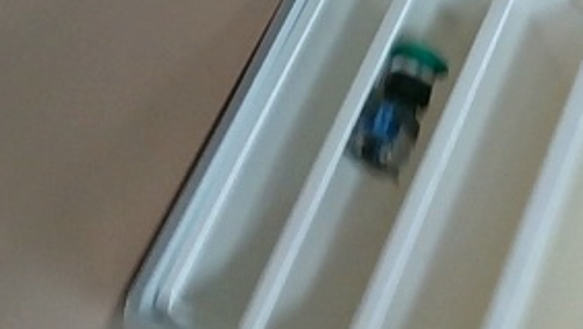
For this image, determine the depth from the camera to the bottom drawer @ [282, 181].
It's about 48.4 cm away.
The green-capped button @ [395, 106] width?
3.4 cm or so.
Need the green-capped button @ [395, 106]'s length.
Approximately 7.9 cm.
